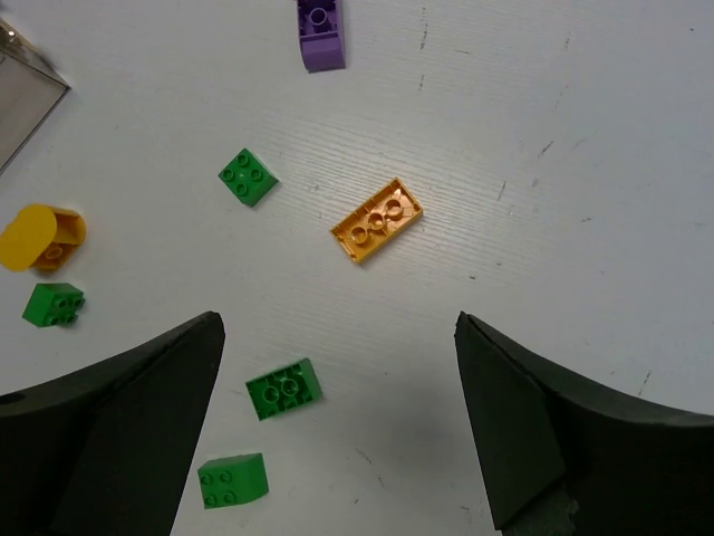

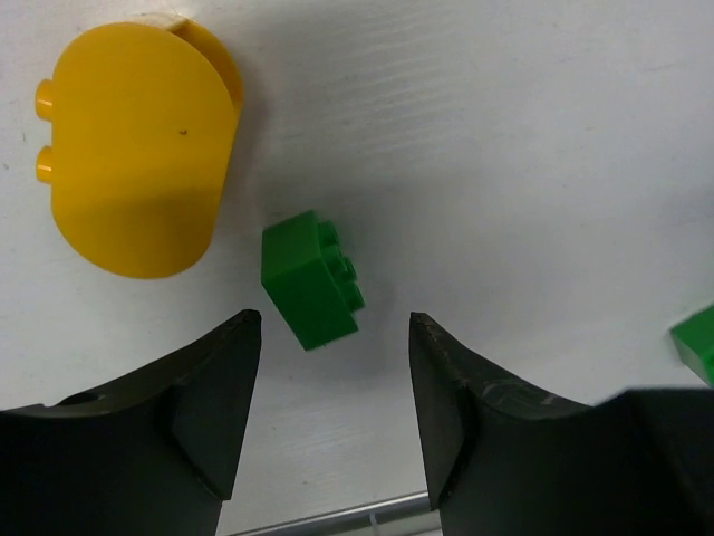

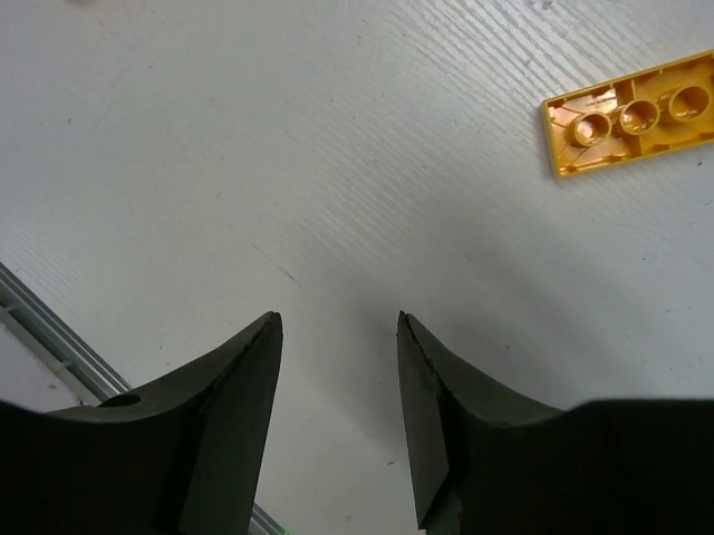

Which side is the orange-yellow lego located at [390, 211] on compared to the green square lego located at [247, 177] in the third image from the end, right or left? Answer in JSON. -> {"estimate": "right"}
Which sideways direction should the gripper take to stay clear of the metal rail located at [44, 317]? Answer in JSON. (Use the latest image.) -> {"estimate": "right"}
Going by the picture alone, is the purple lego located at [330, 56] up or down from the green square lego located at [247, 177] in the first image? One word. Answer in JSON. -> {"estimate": "up"}
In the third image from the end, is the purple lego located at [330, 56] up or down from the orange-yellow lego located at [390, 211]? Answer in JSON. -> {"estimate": "up"}
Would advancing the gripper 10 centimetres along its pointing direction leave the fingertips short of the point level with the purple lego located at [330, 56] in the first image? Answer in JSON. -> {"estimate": true}
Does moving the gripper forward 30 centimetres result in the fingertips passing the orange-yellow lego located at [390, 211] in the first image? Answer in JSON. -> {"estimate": true}
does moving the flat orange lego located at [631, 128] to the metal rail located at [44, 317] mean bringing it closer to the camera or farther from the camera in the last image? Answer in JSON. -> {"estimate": "farther"}
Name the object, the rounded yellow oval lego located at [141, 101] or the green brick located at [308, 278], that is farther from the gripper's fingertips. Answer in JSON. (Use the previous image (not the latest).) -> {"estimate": "rounded yellow oval lego"}
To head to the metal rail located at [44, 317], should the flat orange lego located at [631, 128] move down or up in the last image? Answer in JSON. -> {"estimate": "down"}
